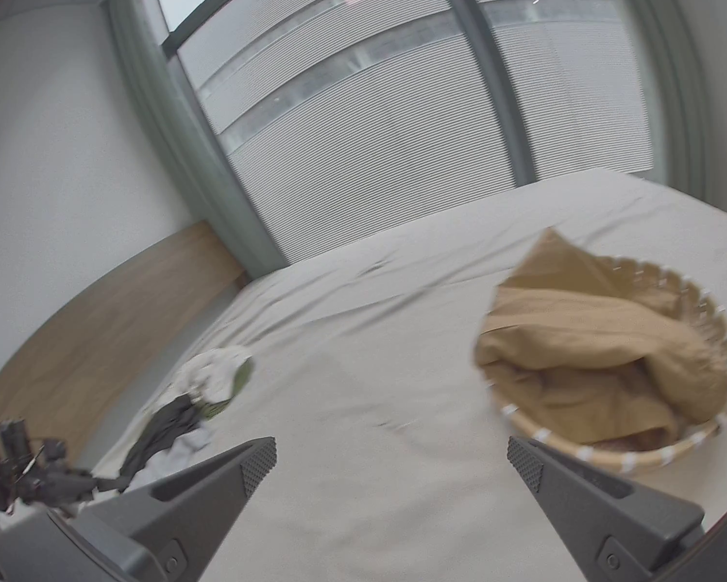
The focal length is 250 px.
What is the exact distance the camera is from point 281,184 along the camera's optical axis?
1.314m

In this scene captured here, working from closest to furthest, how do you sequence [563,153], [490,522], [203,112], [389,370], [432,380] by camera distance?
[490,522] < [432,380] < [389,370] < [563,153] < [203,112]

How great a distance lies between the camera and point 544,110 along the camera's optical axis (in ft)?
2.577

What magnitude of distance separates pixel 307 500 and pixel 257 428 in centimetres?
20.1

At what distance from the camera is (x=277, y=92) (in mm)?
1082

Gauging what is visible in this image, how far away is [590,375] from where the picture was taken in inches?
5.87

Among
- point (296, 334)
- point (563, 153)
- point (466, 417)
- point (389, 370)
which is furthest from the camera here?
point (563, 153)

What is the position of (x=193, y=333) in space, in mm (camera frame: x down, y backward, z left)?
(192, -1122, 855)

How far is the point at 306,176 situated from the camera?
126.3 centimetres

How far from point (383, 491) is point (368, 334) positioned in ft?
0.976

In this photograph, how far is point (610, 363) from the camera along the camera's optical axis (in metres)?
0.118

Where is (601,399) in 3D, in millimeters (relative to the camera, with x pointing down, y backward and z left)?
(85, -137, -191)

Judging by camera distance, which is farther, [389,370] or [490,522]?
[389,370]

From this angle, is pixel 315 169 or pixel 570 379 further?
pixel 315 169

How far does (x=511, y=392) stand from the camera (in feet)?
0.598

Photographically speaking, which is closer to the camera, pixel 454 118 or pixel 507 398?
pixel 507 398

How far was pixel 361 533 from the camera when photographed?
191mm

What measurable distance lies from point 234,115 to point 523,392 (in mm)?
1702

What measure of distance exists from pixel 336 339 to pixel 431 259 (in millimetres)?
327

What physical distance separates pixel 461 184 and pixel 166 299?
1.482 metres

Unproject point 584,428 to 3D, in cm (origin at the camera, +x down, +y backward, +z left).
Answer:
(11.3, -14.4, -18.6)

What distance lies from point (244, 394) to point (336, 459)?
337mm

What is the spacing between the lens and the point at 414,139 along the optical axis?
1080mm
